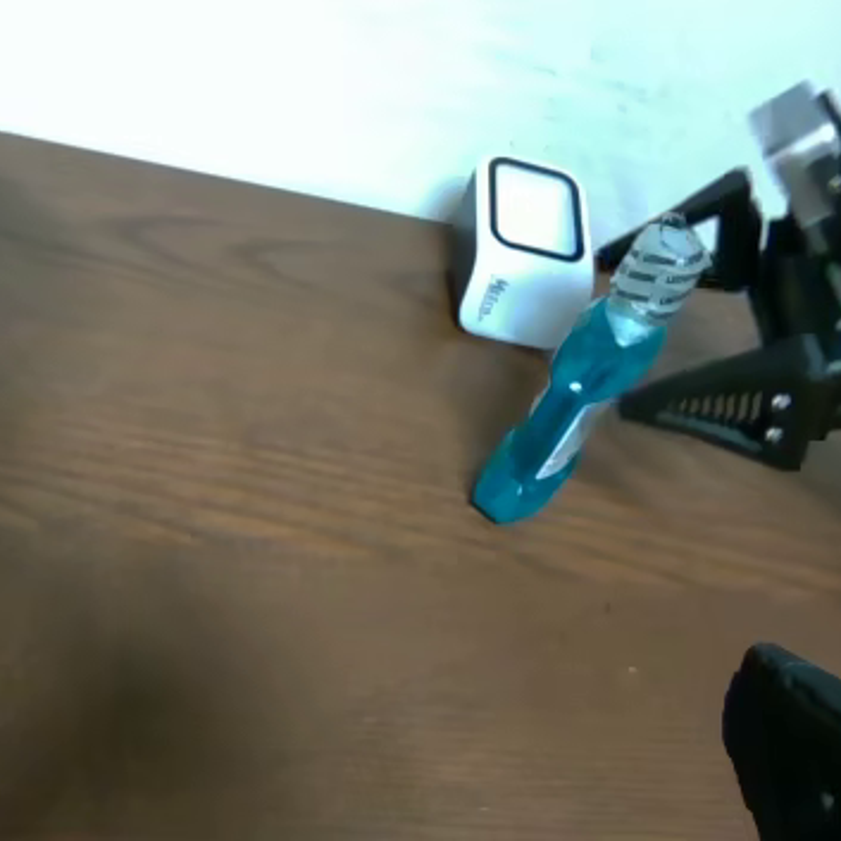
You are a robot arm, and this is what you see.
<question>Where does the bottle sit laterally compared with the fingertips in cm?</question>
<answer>right by 10.5</answer>
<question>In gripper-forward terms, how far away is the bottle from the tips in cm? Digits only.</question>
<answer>26.1</answer>
